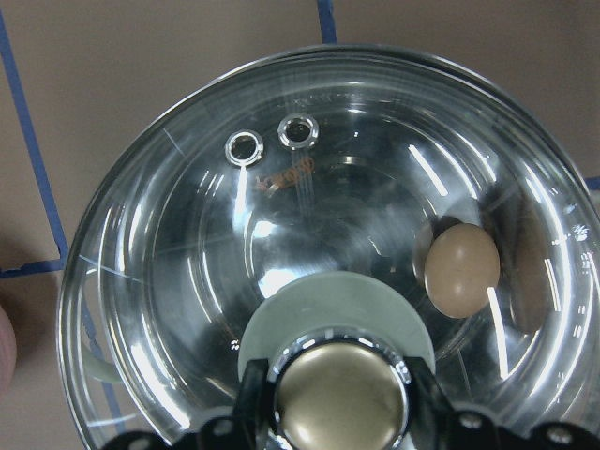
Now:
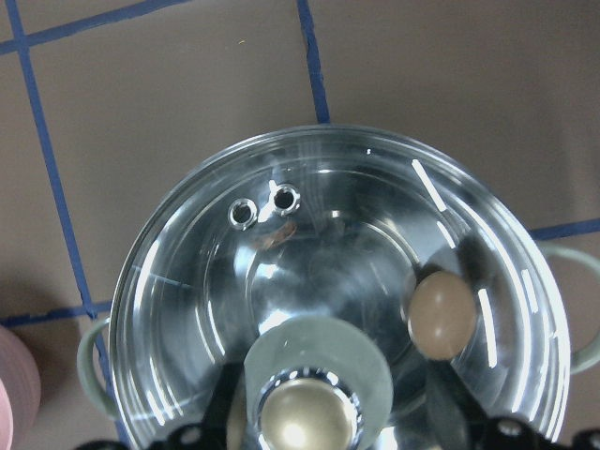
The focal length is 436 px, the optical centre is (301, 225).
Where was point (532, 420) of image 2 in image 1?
[566, 382]
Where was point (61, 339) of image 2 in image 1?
[37, 296]
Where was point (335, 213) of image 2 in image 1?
[347, 157]
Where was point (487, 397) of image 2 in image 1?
[514, 358]
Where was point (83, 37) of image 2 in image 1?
out of view
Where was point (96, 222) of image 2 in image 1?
[73, 167]
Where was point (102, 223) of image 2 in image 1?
[81, 168]
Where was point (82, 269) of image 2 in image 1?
[59, 219]
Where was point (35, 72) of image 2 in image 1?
out of view
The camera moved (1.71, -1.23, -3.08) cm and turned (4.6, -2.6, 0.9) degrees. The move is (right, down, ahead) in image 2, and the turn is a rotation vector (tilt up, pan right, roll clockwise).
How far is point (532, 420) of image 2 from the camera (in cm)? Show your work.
Match in image 1: (566, 382)
Lens distortion: small
Without the rotation = (566, 382) rotated by (-4.6, 2.6, -0.9) degrees = (606, 424)
Parallax in x = 606 - 532 = 74 px
Pixels from centre = 606 - 301 = 305 px
Depth = (focal length × move right - pixels from centre × move ahead) / parallax = (436 × 1.71 - 305 × (-3.08)) / 74 = (745.56 - (-939.4)) / 74 = 1684.96 / 74 = 22.8 cm
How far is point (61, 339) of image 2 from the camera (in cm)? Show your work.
Match in image 1: (37, 296)
Lens distortion: small
Without the rotation = (37, 296) rotated by (-4.6, 2.6, -0.9) degrees = (61, 334)
Parallax in y = 334 - 339 = -5 px, too small to triangulate
Depth by eye ≈ 40.4 cm
